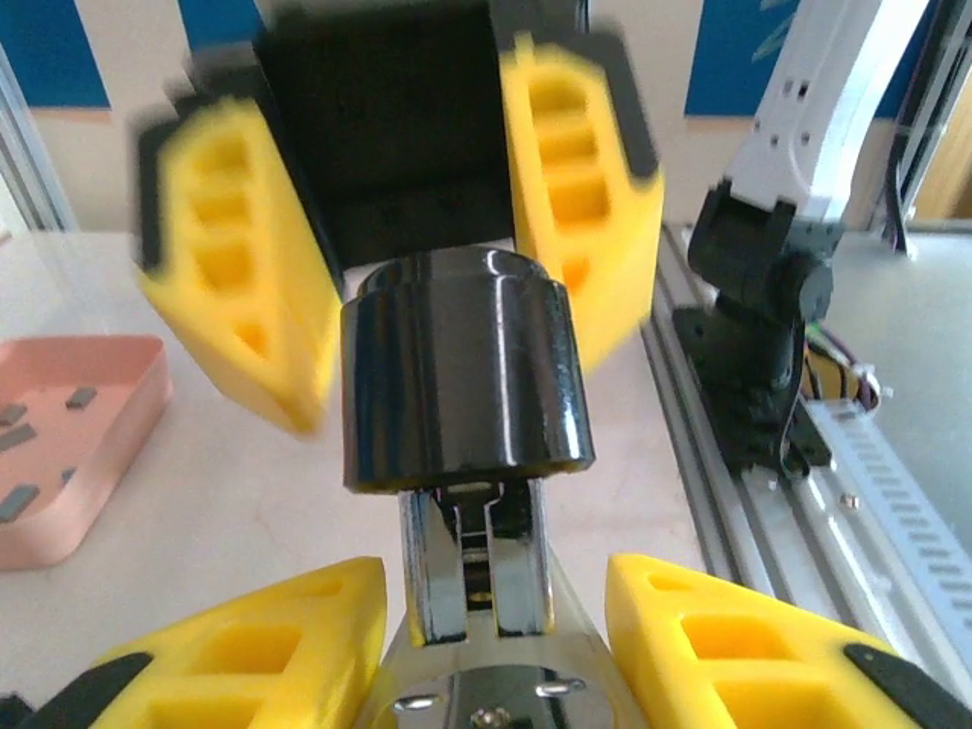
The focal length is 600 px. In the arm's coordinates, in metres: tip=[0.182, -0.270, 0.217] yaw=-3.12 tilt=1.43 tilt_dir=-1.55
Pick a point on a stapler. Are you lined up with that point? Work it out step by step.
Stapler: pixel (463, 381)
Spot straight below the gripper: (496, 585)
Gap right in the image: about -0.002 m
Gap up in the image: about -0.012 m (measured parallel to the ground, though from here the point appears above the landing spot)
Image right, in the arm's axes = (cos(yaw), sin(yaw)) = (cos(-3.12), sin(-3.12)) = (-1.000, -0.022)
Image up, in the arm's axes = (-sin(yaw), cos(yaw)) = (0.022, -1.000)
Move = gap right * image right + gap up * image up = -0.002 * (-1.000, -0.022) + (-0.012) * (0.022, -1.000) = (0.002, 0.012) m
Goal = tip + move = (0.182, -0.270) + (0.002, 0.012) = (0.184, -0.258) m
Distance to move = sqrt(0.002^2 + 0.012^2) = 0.012 m
Lined up (within 0.02 m)? 0.012 < 0.02, so yes
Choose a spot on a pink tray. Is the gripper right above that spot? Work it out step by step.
Pink tray: pixel (114, 457)
Spot straight below the gripper: (496, 585)
Gap right in the image: about -0.241 m
Gap up in the image: about 0.216 m
Image right, in the arm's axes = (cos(yaw), sin(yaw)) = (cos(-3.12), sin(-3.12)) = (-1.000, -0.022)
Image up, in the arm's axes = (-sin(yaw), cos(yaw)) = (0.022, -1.000)
Move = gap right * image right + gap up * image up = -0.241 * (-1.000, -0.022) + 0.216 * (0.022, -1.000) = (0.246, -0.211) m
Goal = tip + move = (0.182, -0.270) + (0.246, -0.211) = (0.428, -0.481) m
Distance to move = sqrt(0.246^2 + (-0.211)^2) = 0.324 m
Lined up (within 0.02 m)? 0.324 >= 0.02, so no
